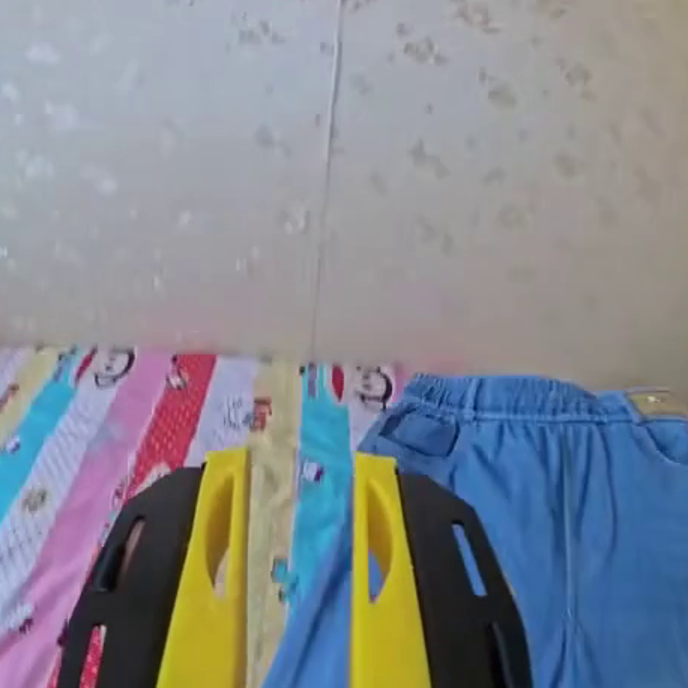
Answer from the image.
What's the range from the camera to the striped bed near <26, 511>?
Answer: 0.605 metres
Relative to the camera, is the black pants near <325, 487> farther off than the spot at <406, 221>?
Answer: Not found
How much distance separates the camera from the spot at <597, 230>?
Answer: 0.974 metres
